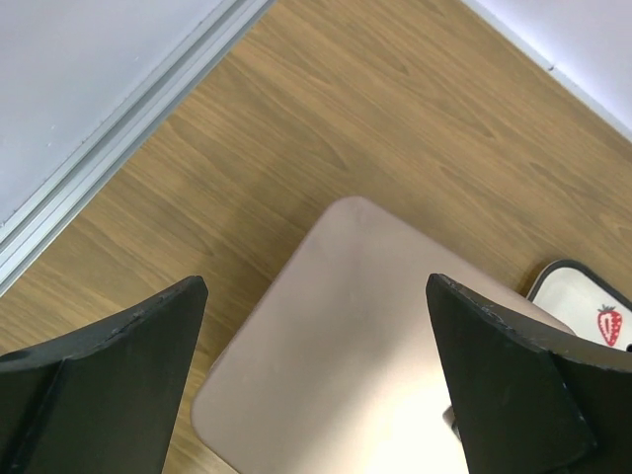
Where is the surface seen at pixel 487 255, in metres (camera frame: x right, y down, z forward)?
(0.179, 0.016, 0.410)

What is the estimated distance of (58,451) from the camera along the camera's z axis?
70 millimetres

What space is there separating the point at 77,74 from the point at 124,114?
0.221 ft

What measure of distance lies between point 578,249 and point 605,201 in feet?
0.24

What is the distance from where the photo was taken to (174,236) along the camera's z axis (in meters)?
0.35

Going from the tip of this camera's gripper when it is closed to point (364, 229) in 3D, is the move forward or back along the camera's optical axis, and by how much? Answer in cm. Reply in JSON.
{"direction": "forward", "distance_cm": 9.5}

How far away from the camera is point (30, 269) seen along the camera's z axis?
0.32m

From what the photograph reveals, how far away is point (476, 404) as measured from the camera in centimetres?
10.5

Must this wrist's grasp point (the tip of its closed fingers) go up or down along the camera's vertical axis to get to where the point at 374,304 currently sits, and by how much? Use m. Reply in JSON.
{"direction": "down", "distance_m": 0.022}

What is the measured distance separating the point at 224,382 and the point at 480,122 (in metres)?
0.38

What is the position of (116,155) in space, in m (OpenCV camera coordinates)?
(-0.195, -0.081, 0.368)

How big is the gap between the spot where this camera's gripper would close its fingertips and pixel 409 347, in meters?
0.11

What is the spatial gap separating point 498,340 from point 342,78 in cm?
37.2

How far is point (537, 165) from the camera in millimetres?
440

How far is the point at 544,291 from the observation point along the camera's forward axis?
40.7 cm

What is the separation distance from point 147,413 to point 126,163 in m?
0.31

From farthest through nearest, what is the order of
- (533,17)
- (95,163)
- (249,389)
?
1. (533,17)
2. (95,163)
3. (249,389)

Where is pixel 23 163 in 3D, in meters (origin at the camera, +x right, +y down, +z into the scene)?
(-0.252, -0.065, 0.325)

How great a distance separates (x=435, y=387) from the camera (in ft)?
0.76

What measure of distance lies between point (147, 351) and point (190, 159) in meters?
0.29

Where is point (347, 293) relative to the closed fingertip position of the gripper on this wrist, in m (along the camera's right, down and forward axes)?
(0.019, 0.016, 0.089)

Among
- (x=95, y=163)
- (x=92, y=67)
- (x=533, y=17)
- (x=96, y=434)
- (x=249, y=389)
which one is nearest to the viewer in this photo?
(x=96, y=434)

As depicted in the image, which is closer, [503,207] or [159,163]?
[159,163]

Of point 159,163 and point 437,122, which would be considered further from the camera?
point 437,122

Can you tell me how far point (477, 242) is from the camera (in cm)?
41.0

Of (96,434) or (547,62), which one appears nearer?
(96,434)

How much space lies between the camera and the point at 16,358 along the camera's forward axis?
0.07 m
